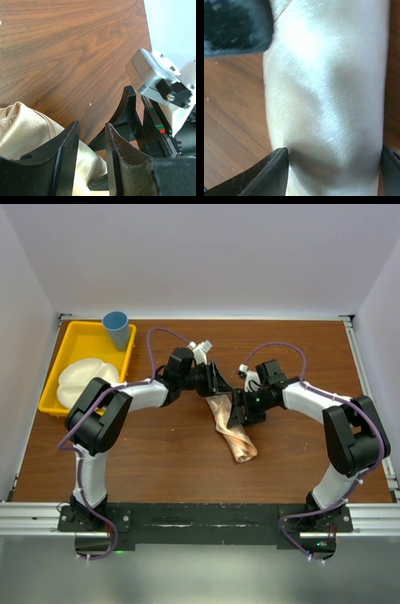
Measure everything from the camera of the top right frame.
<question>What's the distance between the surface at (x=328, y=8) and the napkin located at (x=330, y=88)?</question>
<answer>roughly 3.3 cm</answer>
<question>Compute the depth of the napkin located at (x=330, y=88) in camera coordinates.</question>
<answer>I'd say 12.2 cm.</answer>
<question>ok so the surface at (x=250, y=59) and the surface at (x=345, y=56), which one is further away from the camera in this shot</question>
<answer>The surface at (x=250, y=59) is more distant.</answer>
